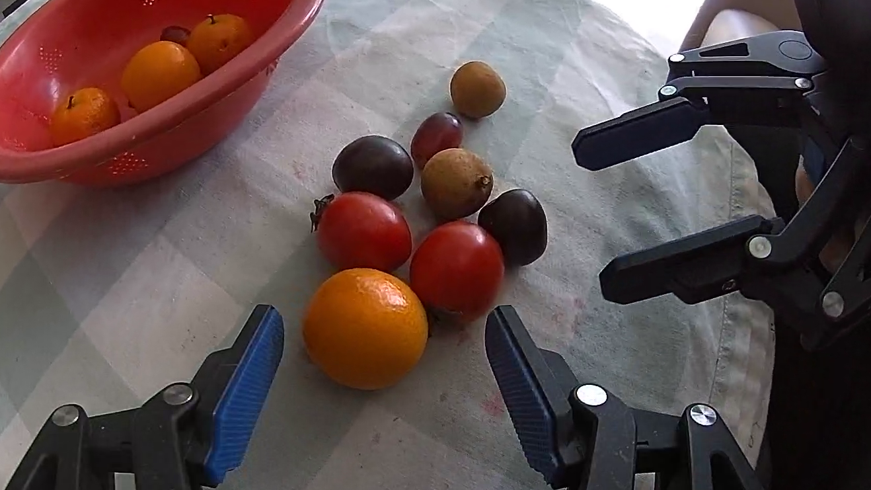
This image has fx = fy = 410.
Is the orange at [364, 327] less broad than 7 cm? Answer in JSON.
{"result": true}
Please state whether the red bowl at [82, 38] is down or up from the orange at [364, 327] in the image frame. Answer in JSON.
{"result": "up"}
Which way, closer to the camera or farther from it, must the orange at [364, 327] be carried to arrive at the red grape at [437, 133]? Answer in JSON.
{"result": "farther"}
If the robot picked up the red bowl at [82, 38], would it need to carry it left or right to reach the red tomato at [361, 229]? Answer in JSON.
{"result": "right"}
